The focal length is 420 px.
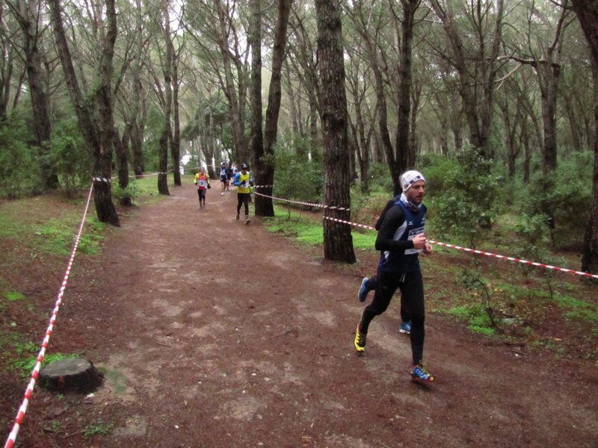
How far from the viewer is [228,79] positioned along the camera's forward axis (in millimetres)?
20188

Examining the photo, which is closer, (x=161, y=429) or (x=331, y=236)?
(x=161, y=429)

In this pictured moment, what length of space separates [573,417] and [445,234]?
6.24 metres

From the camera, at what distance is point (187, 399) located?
378 centimetres

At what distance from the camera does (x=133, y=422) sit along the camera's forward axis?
3.41 meters

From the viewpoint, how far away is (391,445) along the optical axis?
326cm

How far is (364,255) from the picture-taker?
962cm

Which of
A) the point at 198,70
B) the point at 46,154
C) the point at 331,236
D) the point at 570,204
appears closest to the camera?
the point at 331,236

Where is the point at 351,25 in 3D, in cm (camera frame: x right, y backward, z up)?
(241, -1938, 911)

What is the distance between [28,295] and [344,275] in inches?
201

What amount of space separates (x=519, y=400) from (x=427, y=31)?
21043 millimetres

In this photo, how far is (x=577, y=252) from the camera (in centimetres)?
1207

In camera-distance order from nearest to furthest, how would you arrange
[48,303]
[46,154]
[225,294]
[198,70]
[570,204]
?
[48,303] < [225,294] < [570,204] < [46,154] < [198,70]

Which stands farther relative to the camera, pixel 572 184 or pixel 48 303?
pixel 572 184

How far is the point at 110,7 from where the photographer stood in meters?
10.9

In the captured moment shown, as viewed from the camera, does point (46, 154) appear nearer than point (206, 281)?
No

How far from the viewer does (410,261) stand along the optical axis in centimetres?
422

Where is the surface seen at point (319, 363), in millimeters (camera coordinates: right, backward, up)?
(221, -4562, -1502)

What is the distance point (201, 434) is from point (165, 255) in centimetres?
627

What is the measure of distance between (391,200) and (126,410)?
3129 millimetres

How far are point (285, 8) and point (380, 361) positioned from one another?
11751 millimetres

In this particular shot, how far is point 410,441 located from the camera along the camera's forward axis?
3.31 metres

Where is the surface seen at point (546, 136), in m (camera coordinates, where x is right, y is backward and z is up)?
(10.32, -17.64, 3.66)
